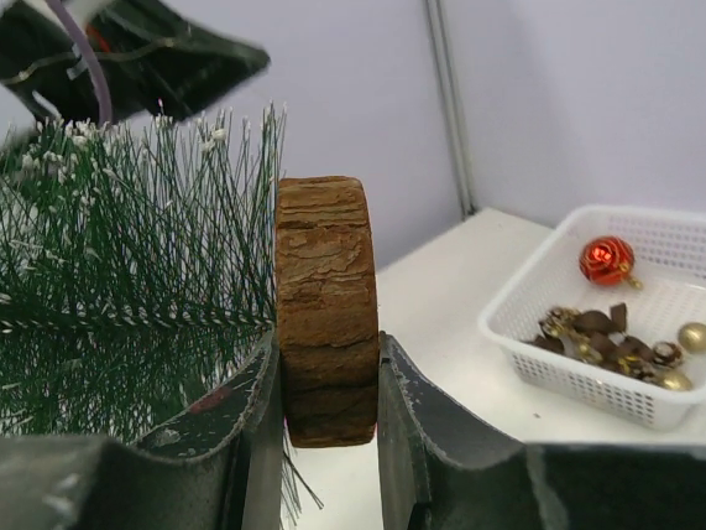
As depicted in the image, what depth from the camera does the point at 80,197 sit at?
152mm

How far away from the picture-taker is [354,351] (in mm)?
124

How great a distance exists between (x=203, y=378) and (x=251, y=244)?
48 millimetres

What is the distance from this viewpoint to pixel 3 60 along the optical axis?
385 mm

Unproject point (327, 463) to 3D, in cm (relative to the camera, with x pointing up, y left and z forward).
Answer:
(-26.4, 3.5, 63.5)

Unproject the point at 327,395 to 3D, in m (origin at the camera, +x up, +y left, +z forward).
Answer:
(-0.034, 0.007, 0.126)

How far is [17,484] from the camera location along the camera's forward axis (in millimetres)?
31

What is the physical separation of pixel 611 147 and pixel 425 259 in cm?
38.0

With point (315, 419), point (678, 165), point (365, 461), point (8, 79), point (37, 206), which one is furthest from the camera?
point (678, 165)

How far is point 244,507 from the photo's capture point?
6.8 cm

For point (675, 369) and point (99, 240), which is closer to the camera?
point (99, 240)

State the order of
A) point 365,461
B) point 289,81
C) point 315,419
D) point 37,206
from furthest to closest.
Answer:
point 289,81 → point 365,461 → point 37,206 → point 315,419

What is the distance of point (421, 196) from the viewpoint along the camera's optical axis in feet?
3.531

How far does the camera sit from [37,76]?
1.303 feet

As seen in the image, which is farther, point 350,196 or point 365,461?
point 365,461

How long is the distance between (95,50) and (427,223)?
829mm

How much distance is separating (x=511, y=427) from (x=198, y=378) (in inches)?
21.10

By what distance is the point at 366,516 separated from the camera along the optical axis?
1.826ft

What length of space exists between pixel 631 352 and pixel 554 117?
0.434 m

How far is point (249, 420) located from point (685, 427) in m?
0.627

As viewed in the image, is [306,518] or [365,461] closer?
[306,518]

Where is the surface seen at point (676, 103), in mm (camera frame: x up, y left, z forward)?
(217, -436, 655)

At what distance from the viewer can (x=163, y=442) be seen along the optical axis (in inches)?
2.73
